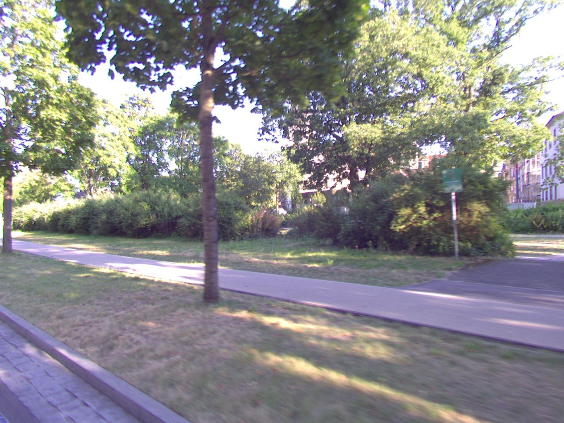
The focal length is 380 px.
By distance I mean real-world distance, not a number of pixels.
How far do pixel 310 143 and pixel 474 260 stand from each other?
3727 centimetres

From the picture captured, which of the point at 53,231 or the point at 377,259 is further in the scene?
the point at 53,231

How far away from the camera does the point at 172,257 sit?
12.7 m

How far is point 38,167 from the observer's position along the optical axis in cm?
1194

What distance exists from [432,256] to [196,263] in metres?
6.41

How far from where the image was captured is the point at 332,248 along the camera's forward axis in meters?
11.9

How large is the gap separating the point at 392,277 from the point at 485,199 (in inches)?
133

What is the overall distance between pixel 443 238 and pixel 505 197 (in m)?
1.73

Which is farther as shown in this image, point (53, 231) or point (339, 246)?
point (53, 231)

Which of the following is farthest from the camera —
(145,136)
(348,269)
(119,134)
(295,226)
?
(145,136)

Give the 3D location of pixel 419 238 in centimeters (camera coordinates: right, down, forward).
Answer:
(326, 62, 899)

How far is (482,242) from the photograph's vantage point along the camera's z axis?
29.3 ft

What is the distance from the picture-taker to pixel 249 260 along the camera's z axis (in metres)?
10.7

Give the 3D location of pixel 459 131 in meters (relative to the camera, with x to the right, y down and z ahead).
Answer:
(12.68, -5.56, 27.12)

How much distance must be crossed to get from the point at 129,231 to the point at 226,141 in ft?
171

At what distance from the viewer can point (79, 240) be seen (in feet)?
73.2

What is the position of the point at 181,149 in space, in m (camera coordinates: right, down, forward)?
(-19.14, -11.51, 72.17)

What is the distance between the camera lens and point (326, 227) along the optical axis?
1138 cm

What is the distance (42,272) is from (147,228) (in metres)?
7.68

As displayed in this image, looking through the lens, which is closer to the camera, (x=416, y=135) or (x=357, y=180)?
(x=416, y=135)

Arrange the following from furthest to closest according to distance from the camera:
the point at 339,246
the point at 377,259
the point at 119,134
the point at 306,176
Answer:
the point at 119,134, the point at 306,176, the point at 339,246, the point at 377,259

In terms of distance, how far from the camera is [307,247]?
12316 millimetres

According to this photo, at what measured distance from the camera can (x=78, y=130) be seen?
13895 mm
